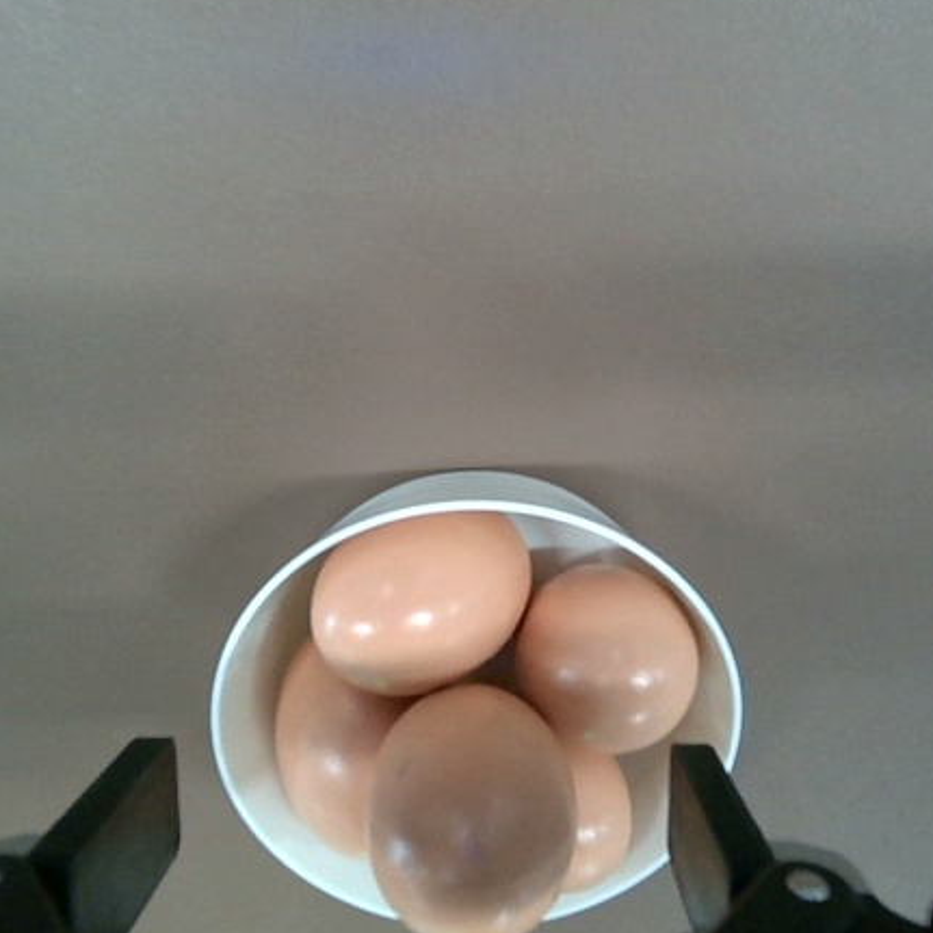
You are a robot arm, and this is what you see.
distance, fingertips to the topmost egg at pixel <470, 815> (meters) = 0.013
